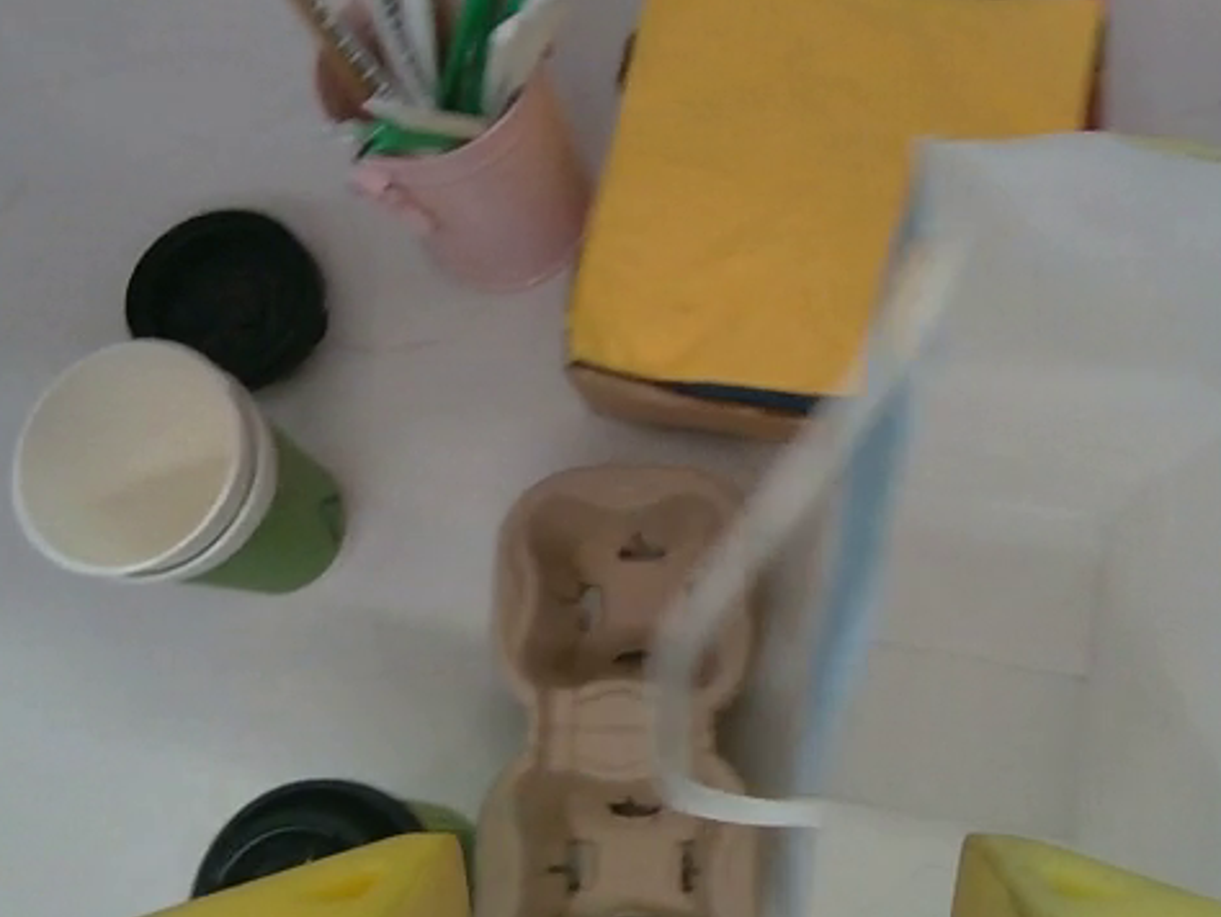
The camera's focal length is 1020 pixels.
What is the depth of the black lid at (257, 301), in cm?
49.2
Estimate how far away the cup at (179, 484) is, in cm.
37.6
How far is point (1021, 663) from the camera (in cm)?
43.4
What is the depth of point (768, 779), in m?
0.422
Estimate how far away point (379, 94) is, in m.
0.422
